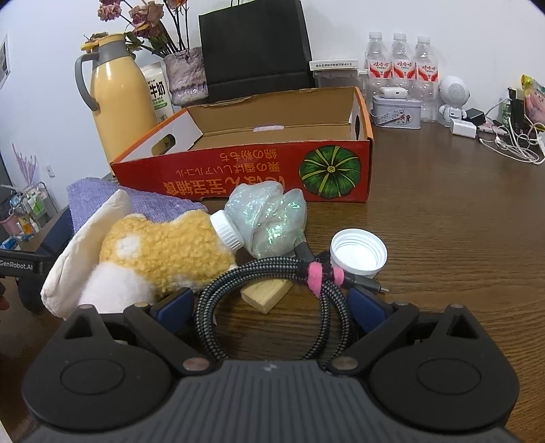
From the look of it, the surface at <259, 28> is 43.3 cm from the camera.
The surface at <159, 271> is at a depth of 14.9 cm.
Between the surface at <301, 36> and the surface at <204, 220>, the one that comes first in depth is the surface at <204, 220>.
The distance from the camera to the surface at <60, 176> is 109.8 cm.
The distance between the lens and the surface at <155, 274> is 14.8 cm.
In this image, the depth of the surface at <271, 235> is roughly 17.4 cm.
